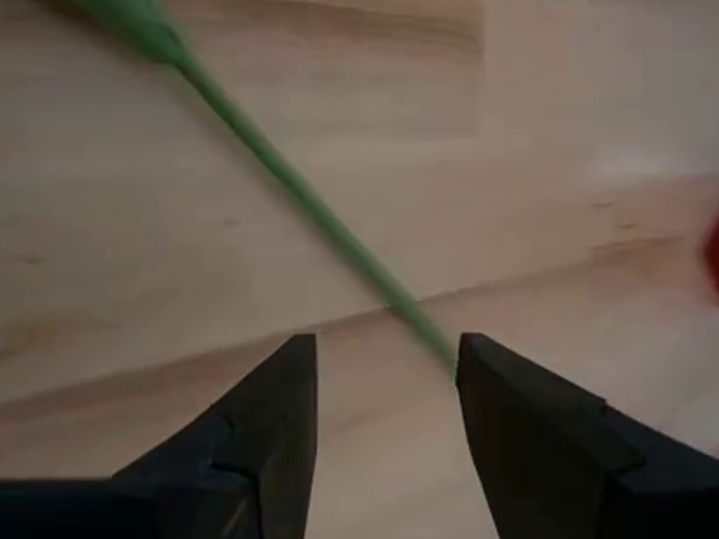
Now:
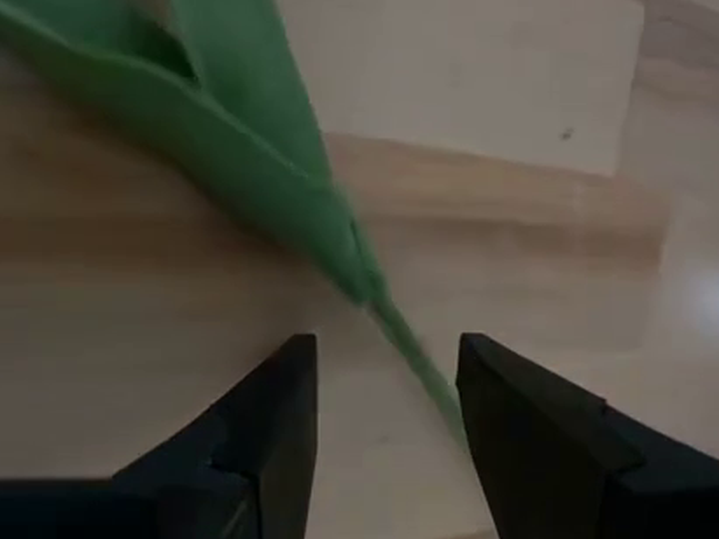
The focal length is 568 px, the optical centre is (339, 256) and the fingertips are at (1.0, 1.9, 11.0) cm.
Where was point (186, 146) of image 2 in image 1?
out of view
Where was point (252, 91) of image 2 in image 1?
out of view
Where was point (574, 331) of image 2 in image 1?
[406, 120]
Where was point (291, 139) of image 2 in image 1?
out of view
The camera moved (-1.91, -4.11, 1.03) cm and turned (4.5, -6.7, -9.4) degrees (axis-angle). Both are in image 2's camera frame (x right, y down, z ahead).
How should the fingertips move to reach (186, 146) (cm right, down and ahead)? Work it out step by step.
Match in image 1: out of view, so can't triangulate
Depth ≈ 9.0 cm
Right of the camera = (x − centre x) × depth ÷ focal length = (186 − 339) × 9.0 ÷ 568 = -2.4 cm
Down from the camera = (y − centre y) × depth ÷ focal length = (146 − 256) × 9.0 ÷ 568 = -1.7 cm
Offset = (right, down, depth) − fingertips = (-2.4, -1.7, 9.0) − (1.0, 1.9, 11.0) = (-3.4, -3.6, -2.0) cm
Between the fingers? no
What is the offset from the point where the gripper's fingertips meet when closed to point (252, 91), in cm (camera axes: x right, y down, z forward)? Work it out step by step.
Match in image 1: out of view, so can't triangulate
Depth ≈ 9.0 cm
Right of the camera = (x − centre x) × depth ÷ focal length = (252 − 339) × 9.0 ÷ 568 = -1.4 cm
Down from the camera = (y − centre y) × depth ÷ focal length = (91 − 256) × 9.0 ÷ 568 = -2.6 cm
Offset = (right, down, depth) − fingertips = (-1.4, -2.6, 9.0) − (1.0, 1.9, 11.0) = (-2.4, -4.5, -2.0) cm
Between the fingers? no
